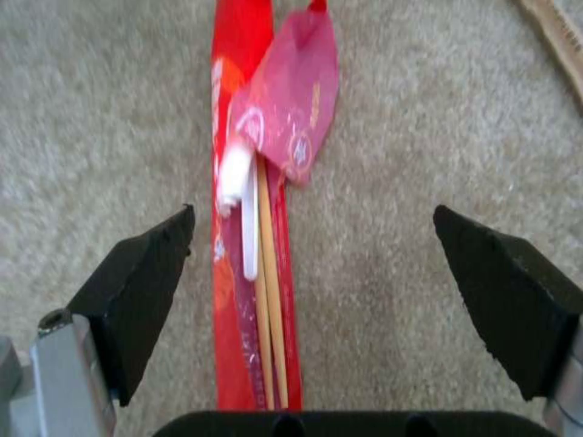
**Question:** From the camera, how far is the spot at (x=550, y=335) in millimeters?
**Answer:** 73 mm

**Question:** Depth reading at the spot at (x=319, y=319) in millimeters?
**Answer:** 163 mm

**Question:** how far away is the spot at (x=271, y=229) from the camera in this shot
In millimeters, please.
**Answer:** 164 mm

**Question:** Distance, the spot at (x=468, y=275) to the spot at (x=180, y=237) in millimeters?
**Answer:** 109 mm

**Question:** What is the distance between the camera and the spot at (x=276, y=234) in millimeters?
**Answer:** 166 mm

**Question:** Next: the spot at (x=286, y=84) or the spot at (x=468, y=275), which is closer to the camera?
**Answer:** the spot at (x=468, y=275)

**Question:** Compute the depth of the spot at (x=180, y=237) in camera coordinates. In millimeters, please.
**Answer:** 118 mm

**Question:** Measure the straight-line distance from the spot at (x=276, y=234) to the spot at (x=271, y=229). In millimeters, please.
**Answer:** 5 mm

